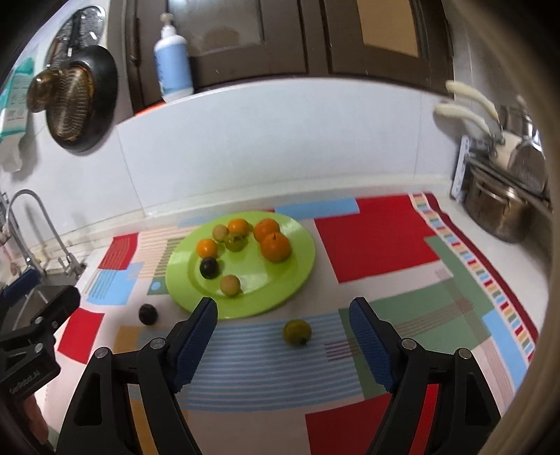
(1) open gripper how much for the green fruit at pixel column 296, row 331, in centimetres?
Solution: 2.8
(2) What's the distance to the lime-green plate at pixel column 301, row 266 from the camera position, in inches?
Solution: 10.6
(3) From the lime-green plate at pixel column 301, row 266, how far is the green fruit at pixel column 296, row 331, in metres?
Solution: 0.094
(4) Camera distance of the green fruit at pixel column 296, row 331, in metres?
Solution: 0.192
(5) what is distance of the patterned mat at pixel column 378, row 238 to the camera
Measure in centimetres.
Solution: 32.0
